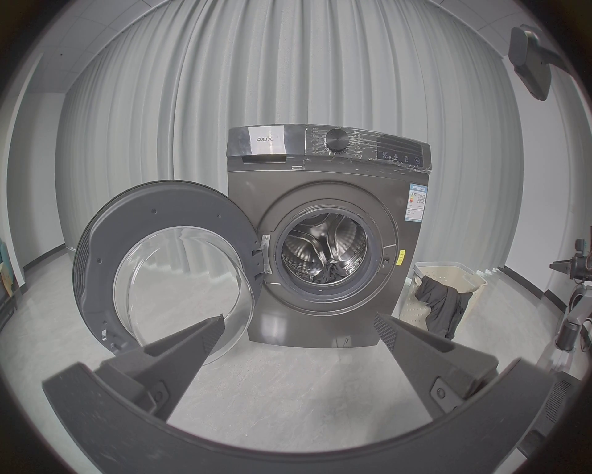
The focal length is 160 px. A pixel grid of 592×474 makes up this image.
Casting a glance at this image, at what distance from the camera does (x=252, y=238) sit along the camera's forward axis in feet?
1.337

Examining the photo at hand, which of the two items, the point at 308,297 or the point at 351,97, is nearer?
the point at 308,297

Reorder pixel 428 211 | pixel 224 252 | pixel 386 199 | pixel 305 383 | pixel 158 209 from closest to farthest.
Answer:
1. pixel 158 209
2. pixel 224 252
3. pixel 386 199
4. pixel 305 383
5. pixel 428 211

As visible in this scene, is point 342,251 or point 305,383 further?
point 342,251

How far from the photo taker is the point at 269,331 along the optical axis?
608mm

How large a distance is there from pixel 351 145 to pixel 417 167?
0.202 metres

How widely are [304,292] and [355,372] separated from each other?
1.424 feet

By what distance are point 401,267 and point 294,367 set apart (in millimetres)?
578

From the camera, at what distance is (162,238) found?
0.789 ft

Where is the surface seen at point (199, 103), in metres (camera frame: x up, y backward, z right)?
(0.841, -0.727, -0.607)

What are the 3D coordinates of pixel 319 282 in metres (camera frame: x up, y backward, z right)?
(-0.183, -0.613, 0.092)

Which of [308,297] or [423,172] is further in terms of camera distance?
[308,297]

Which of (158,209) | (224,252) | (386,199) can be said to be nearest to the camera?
(158,209)

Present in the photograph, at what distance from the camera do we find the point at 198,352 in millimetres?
64

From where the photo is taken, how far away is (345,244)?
785 mm

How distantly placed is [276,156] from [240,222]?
0.642 feet

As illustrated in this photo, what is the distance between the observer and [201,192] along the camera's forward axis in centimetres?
28.3

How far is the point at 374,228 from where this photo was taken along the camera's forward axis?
1.481 ft

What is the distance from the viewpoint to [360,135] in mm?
363

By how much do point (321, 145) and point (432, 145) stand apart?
1.061 m

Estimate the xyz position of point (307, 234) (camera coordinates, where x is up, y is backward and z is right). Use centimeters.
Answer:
(0.8, -76.8, 5.5)

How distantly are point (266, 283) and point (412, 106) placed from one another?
4.497 feet

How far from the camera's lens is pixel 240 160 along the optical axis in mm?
400
